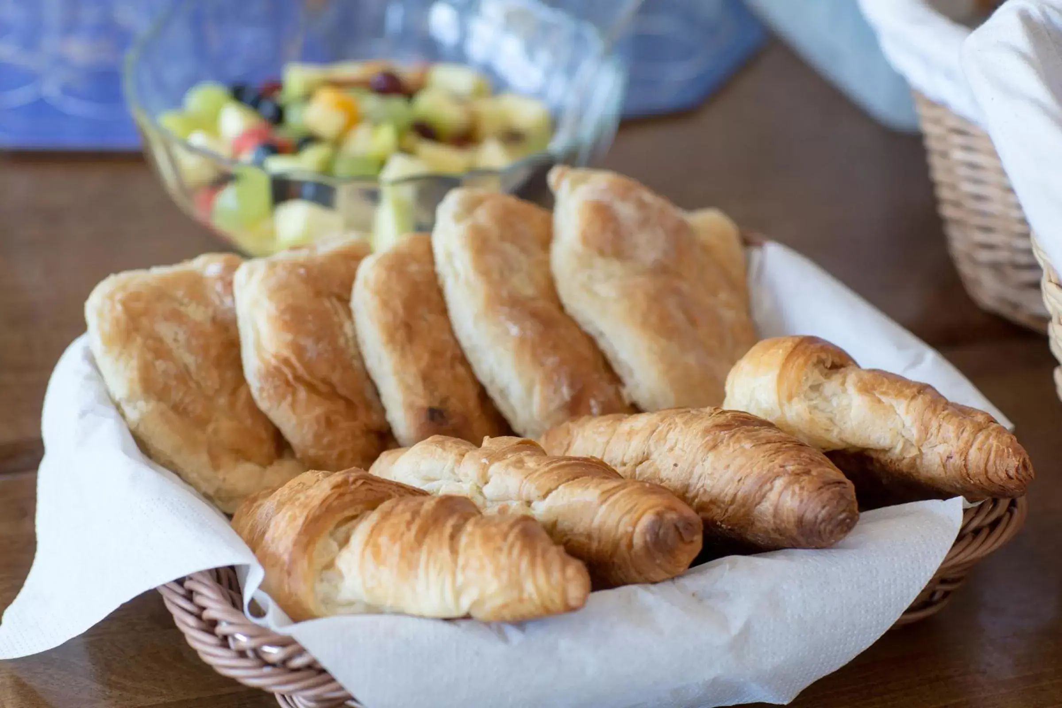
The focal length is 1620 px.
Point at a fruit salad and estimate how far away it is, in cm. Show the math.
Pixel: (342, 144)
Opposite edges: (179, 169), (546, 112)
Apparent size = √((546 - 179)² + (169 - 112)²) = 371 px
Actual size ≈ 17.5 cm
Depth = focal length · actual size / apparent size = 1620 · 17.5 / 371 = 76.4 cm
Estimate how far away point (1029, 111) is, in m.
0.548
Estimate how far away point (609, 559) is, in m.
0.503
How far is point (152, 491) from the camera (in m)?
0.538
